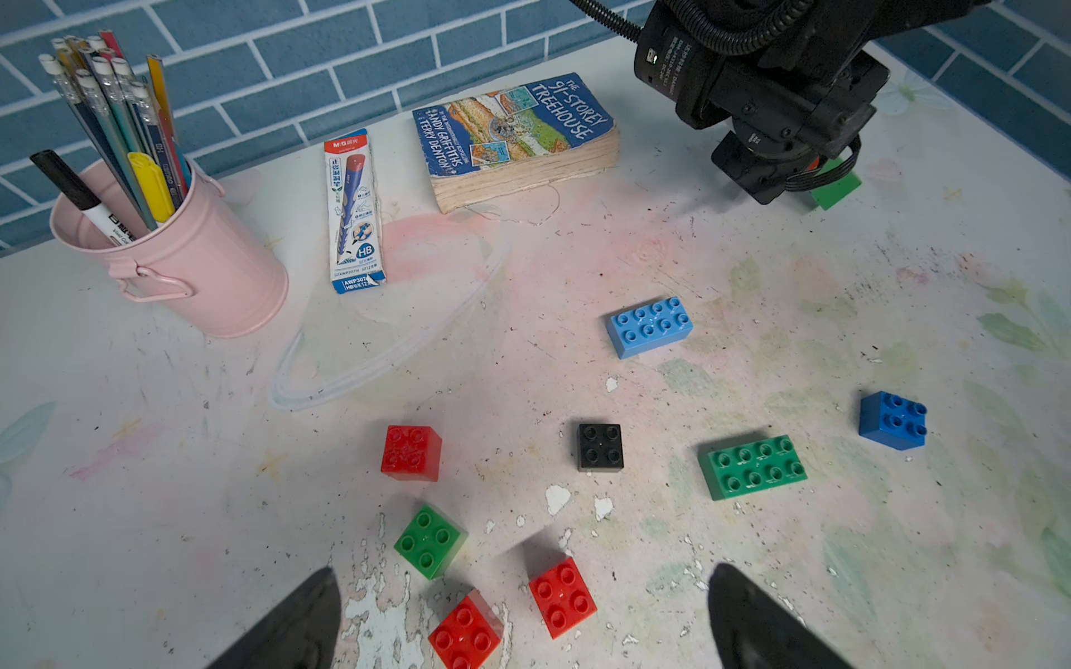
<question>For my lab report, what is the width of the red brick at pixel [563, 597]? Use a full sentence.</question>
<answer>The red brick at pixel [563, 597] is roughly 3.2 centimeters across.</answer>
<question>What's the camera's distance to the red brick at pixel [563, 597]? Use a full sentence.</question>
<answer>Looking through the camera, the red brick at pixel [563, 597] is about 23.2 centimeters away.</answer>
